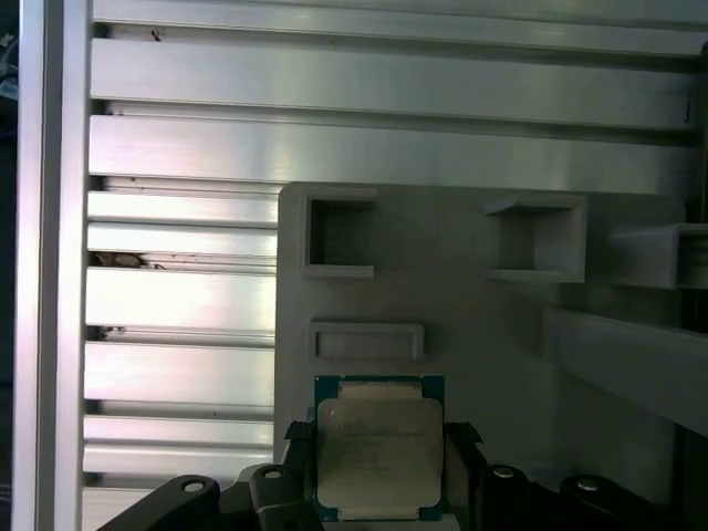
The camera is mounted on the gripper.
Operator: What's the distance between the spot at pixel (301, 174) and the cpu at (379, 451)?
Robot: Approximately 0.145 metres
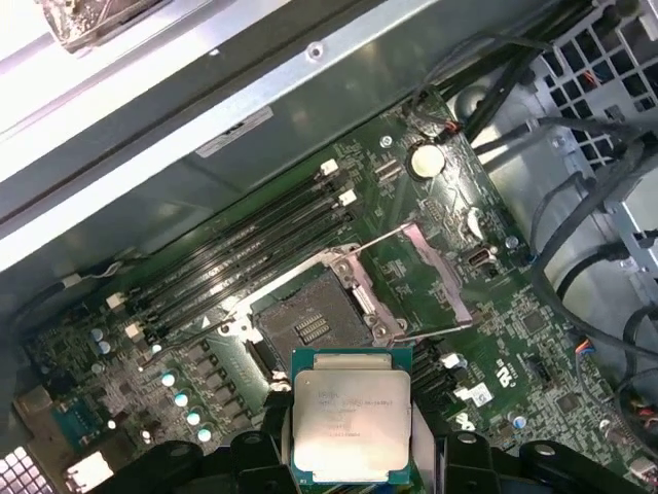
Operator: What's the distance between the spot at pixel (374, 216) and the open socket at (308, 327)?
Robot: Approximately 0.081 metres
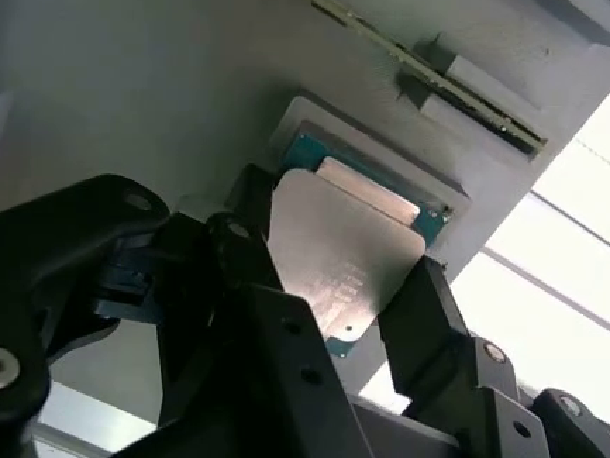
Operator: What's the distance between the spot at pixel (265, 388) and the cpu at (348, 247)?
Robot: Approximately 0.071 metres
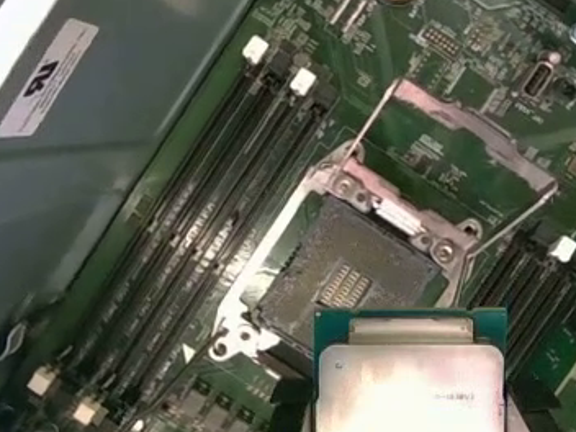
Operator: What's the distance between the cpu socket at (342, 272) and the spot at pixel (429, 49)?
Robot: Approximately 0.094 metres
